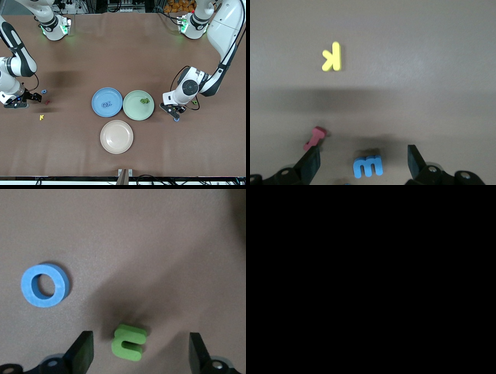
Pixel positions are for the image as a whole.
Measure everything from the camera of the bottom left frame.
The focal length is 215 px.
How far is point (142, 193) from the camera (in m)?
0.152
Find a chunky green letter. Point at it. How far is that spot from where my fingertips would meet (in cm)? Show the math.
Where the fingertips would meet: pixel (141, 346), depth ≈ 16.4 cm
Chunky green letter: pixel (129, 340), depth ≈ 16.1 cm
Forward = object depth − fingertip depth = 16.1 − 16.4 = -0.3 cm
Right of the fingertips ≈ -0.9 cm
Down from the fingertips ≈ -0.6 cm
Total distance = √(forward² + right² + down²) = √((-0.3)² + (-0.9)² + (-0.6)²) = 1.1 cm
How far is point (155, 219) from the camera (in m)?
0.154
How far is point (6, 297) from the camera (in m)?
0.164
